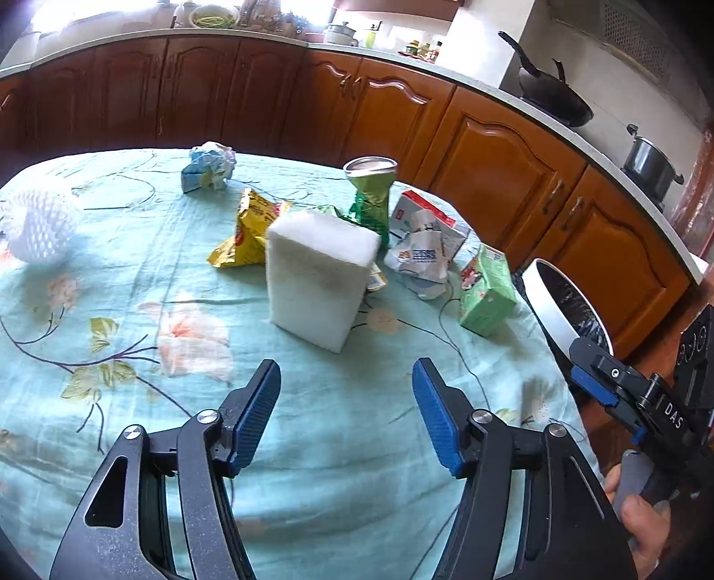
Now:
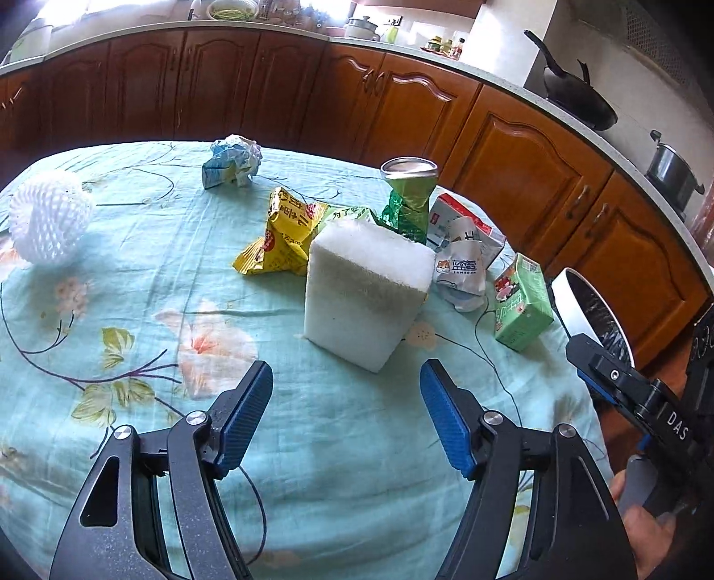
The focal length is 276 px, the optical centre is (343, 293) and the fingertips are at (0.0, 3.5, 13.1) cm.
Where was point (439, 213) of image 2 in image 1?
[404, 209]
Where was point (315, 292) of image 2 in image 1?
[274, 275]
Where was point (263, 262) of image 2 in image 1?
[234, 256]
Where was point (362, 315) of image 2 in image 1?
[314, 293]
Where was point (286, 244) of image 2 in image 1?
[254, 239]
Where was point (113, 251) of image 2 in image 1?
[100, 251]
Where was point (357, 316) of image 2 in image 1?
[310, 296]
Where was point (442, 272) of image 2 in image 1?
[404, 262]
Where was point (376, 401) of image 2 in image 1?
[337, 379]
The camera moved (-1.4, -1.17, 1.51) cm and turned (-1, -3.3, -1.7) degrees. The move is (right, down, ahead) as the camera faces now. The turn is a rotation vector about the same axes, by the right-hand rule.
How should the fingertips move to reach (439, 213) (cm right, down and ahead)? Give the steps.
In image 1: (404, 209)
Lens distortion: too large to triangulate
Depth: about 26.1 cm
Right of the camera: about 9.8 cm
Down from the camera: about -8.1 cm
Offset = (right, down, depth) - fingertips = (9.8, -8.1, 26.1) - (0.0, 3.5, 13.1) = (9.8, -11.6, 13.0) cm
Between the fingers? no
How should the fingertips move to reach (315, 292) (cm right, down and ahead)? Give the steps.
In image 1: (274, 275)
Lens distortion: small
With the camera's turn undone = (274, 275) rotated by (1, 3.3, 1.7) degrees = (291, 269)
Disparity in x = 291 - 315 = -24 px
Pixels from centre = 291 - 343 = -52 px
Depth = (focal length * move right - pixels from centre * move ahead) / disparity = (276 * (-1.4) - (-52) * 1.51) / (-24) = (-386.4 - (-78.52)) / (-24) = -307.88 / (-24) = 12.8 cm
Right of the camera = (x - centre x) * depth / focal length = (315 - 343) * 12.8 / 276 = -1.3 cm
Down from the camera = (y - centre y) * depth / focal length = (292 - 293) * 12.8 / 276 = 0.0 cm
Offset = (right, down, depth) - fingertips = (-1.3, 0.0, 12.8) - (0.0, 3.5, 13.1) = (-1.3, -3.5, -0.3) cm
Between the fingers? no
